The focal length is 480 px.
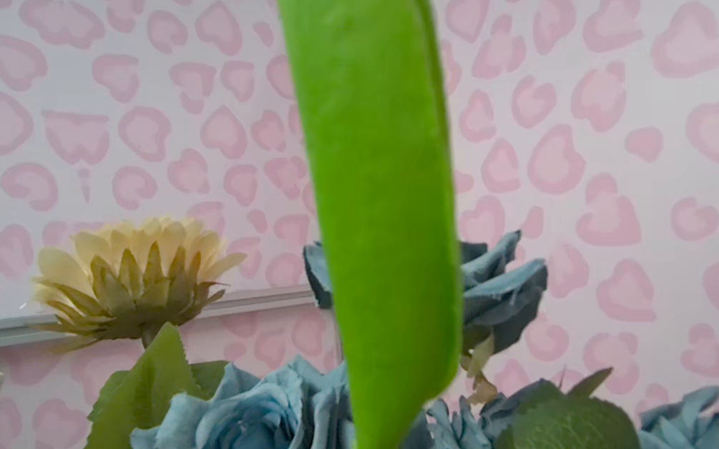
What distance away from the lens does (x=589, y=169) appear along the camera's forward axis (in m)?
0.534

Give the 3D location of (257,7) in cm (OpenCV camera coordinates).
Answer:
(-16.6, -32.4, 85.7)

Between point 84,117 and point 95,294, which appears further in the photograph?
point 84,117

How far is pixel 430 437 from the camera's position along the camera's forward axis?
170 millimetres

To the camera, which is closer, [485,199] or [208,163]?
[485,199]

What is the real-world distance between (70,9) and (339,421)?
0.729m

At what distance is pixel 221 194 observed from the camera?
771 mm

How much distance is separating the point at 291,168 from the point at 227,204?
13.3cm

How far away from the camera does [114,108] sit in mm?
703

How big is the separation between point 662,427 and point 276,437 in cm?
11.9

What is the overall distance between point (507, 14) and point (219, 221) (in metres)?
0.480

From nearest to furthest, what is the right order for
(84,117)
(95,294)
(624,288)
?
(95,294) < (624,288) < (84,117)

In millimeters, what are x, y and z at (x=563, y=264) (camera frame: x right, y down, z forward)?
(237, 46, 551)

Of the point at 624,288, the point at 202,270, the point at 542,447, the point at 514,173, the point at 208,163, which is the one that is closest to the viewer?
the point at 542,447

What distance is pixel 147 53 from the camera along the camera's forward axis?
0.742 m

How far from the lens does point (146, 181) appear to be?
2.326 feet

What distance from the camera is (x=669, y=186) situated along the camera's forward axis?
469mm

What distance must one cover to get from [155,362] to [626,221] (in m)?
0.479

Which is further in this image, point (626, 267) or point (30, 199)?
point (30, 199)

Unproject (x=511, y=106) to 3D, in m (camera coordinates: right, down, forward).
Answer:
(0.189, -0.131, 0.616)

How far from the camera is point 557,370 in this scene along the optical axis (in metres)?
0.548

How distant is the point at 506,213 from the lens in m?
0.616

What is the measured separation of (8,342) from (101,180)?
226 mm
